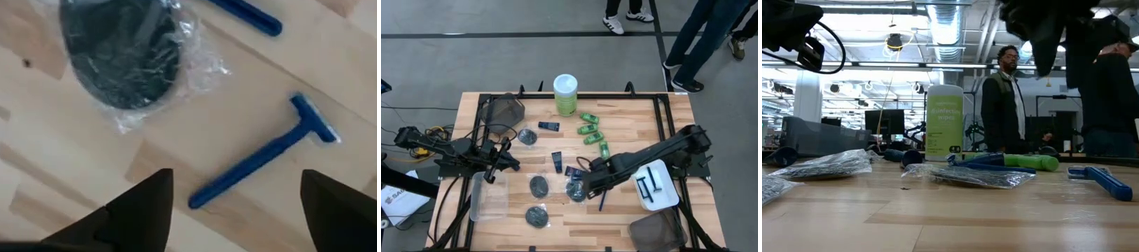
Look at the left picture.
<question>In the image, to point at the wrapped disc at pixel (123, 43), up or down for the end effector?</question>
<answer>Up.</answer>
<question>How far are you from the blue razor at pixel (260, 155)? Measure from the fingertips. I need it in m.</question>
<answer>0.106 meters.</answer>
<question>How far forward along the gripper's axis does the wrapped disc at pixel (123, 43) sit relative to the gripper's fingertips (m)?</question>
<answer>0.113 meters.</answer>
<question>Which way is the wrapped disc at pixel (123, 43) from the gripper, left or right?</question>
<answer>Left.</answer>
